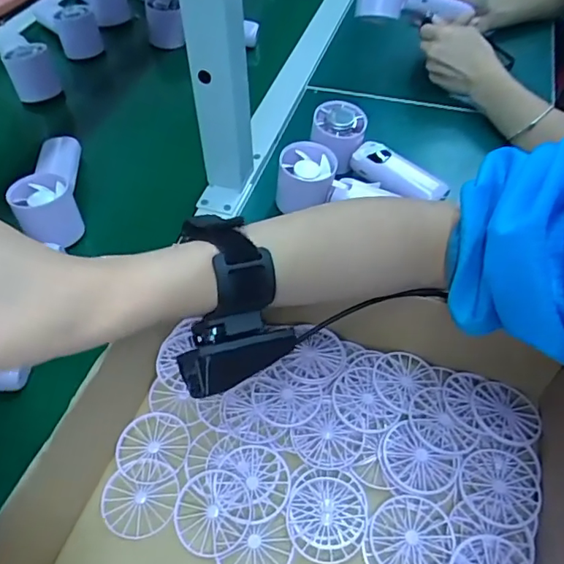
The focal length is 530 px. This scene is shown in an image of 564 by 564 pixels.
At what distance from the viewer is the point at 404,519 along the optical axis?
13.25 inches

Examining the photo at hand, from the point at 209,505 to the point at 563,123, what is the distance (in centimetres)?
50.1

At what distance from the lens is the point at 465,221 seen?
308 mm

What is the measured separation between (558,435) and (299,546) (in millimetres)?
184

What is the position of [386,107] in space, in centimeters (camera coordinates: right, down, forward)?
(12.6, -21.1, 63.8)

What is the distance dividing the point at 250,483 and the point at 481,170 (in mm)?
247

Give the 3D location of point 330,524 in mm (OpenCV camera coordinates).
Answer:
(31, 154, 336)

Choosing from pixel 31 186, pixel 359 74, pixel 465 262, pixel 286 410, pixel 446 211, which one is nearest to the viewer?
pixel 465 262

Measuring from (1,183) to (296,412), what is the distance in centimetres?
53.4

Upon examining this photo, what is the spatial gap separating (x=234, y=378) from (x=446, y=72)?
1.626 feet

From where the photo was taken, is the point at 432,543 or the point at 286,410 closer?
the point at 432,543

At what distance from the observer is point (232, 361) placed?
301mm

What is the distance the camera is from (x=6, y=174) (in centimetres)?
68.7

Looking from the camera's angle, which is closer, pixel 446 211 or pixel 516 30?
pixel 446 211

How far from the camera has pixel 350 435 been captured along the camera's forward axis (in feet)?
1.208

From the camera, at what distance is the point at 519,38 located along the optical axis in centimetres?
73.0

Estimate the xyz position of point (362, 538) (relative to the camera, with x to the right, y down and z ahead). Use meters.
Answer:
(0.050, 0.160, 0.330)

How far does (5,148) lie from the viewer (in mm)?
686

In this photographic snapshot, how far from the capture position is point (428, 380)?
393 mm

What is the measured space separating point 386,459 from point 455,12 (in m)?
0.571

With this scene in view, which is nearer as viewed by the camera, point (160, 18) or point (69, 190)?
point (69, 190)

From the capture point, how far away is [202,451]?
14.61 inches

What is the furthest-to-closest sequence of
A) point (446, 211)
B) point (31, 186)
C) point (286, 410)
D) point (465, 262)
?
point (31, 186) > point (286, 410) > point (446, 211) > point (465, 262)
